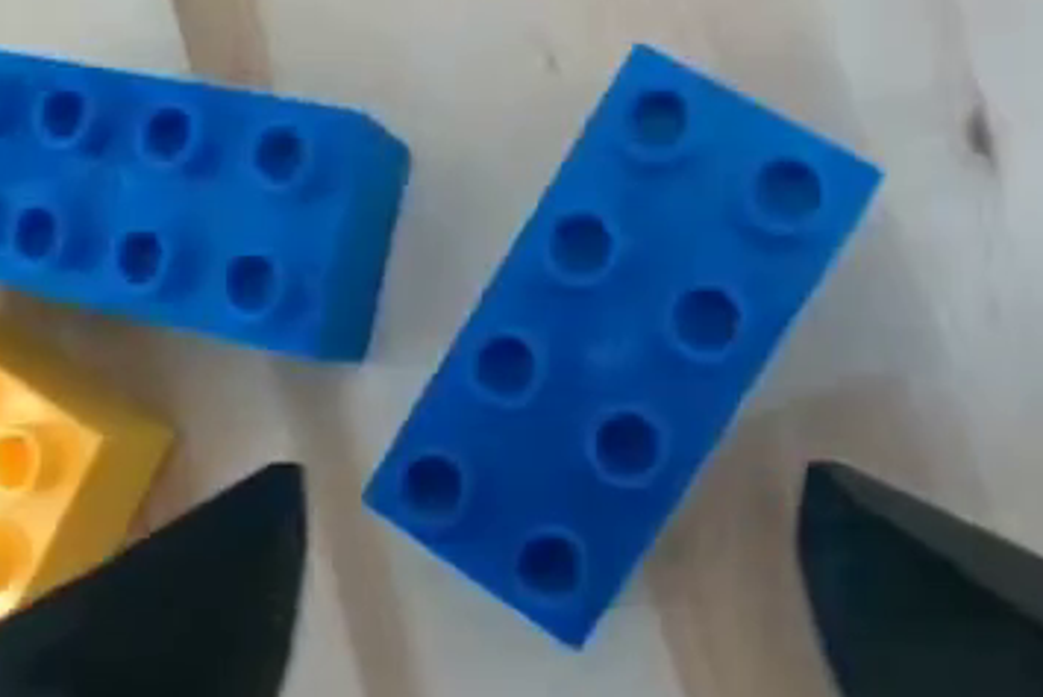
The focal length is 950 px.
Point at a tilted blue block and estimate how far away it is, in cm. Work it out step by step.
Pixel: (627, 339)
Opposite edges: (473, 578), (761, 106)
Span in pixels = √((761 − 473)² + (578 − 106)²) = 553 px
Actual span ≈ 5.7 cm
Distance = focal length × actual span / span in pixels = 950 × 5.7 / 553 = 9.8 cm
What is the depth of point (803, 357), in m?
0.120
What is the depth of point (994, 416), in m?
0.114
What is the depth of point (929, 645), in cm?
8.0
